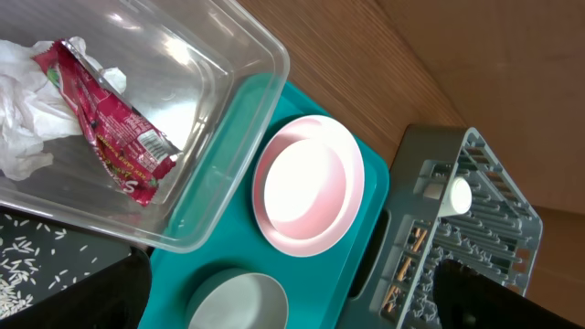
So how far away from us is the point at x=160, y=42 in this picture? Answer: 28.4 centimeters
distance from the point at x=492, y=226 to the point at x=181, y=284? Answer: 76.4 centimeters
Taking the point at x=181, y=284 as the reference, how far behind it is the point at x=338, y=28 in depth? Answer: 9.6 centimeters
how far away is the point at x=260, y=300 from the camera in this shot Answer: 37.6 centimeters
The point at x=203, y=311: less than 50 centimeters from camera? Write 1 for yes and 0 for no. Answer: 1
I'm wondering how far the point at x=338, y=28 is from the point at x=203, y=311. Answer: 40.4 centimeters
